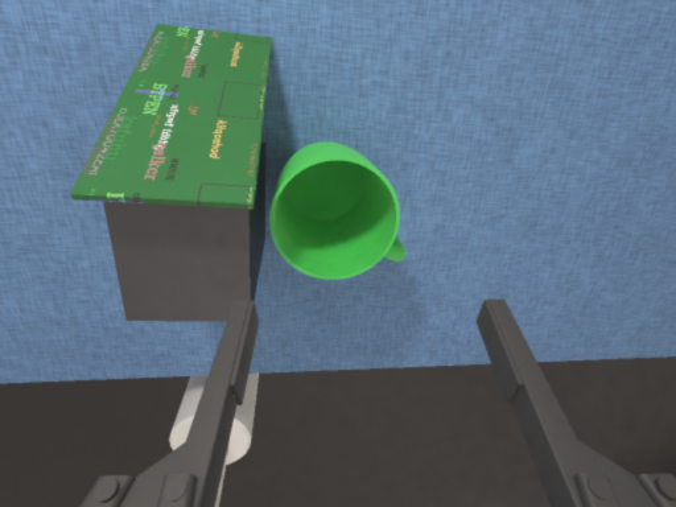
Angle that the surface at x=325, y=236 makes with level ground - 85°
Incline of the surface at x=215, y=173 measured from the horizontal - 60°
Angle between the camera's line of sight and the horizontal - 63°
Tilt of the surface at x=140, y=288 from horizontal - 0°
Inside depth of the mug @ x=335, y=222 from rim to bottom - 9.4 cm
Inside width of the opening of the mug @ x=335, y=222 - 7.8 cm
